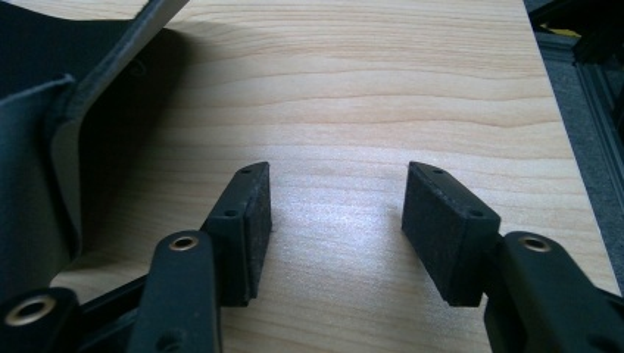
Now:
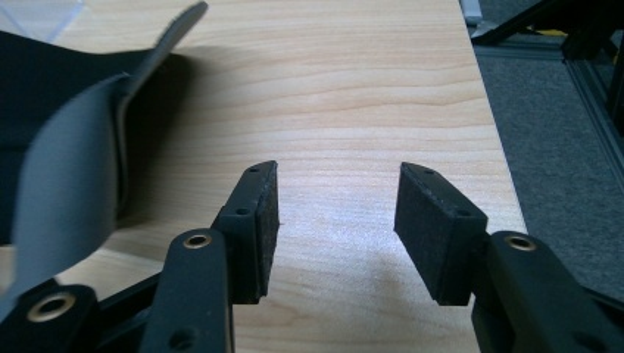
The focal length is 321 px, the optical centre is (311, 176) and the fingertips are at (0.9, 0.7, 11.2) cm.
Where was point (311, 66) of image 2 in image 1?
[340, 61]
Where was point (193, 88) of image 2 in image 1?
[189, 77]
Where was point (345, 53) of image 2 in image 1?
[383, 47]
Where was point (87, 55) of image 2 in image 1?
[57, 20]
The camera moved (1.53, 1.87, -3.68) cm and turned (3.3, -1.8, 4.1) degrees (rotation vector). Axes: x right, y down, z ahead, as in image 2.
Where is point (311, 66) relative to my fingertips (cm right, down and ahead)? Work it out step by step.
In image 1: (340, 61)
Lens distortion: small
Without the rotation = (340, 61) rotated by (-3.3, 1.8, -4.1) degrees = (342, 79)
Parallax in x = 342 - 311 = 31 px
Pixels from centre = 342 - 311 = 31 px
Depth = (focal length × move right - pixels from centre × move ahead) / parallax = (321 × 1.53 - 31 × (-3.68)) / 31 = (491.13 - (-114.08)) / 31 = 605.21 / 31 = 19.5 cm
Right of the camera = (x - centre x) × depth / focal length = (311 - 311) × 19.5 / 321 = 0.0 cm
Down from the camera = (y - centre y) × depth / focal length = (66 - 176) × 19.5 / 321 = -6.7 cm
Offset = (right, down, depth) - fingertips = (0.0, -6.7, 19.5) - (0.9, 0.7, 11.2) = (-0.9, -7.4, 8.3) cm
Between the fingers? no
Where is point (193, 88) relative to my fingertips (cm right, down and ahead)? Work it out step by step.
In image 1: (189, 77)
Lens distortion: small
Without the rotation = (189, 77) rotated by (-3.3, 1.8, -4.1) degrees = (196, 106)
Parallax in y = 106 - 88 = 18 px
Pixels from centre = 106 - 176 = -70 px
Depth = (focal length × move down - pixels from centre × move ahead) / parallax = (321 × 1.87 - (-70) × (-3.68)) / 18 = (600.27 - 257.6) / 18 = 342.67 / 18 = 19.0 cm
Right of the camera = (x - centre x) × depth / focal length = (193 - 311) × 19.0 / 321 = -7.0 cm
Down from the camera = (y - centre y) × depth / focal length = (88 - 176) × 19.0 / 321 = -5.2 cm
Offset = (right, down, depth) - fingertips = (-7.0, -5.2, 19.0) - (0.9, 0.7, 11.2) = (-7.9, -5.9, 7.8) cm
Between the fingers? no
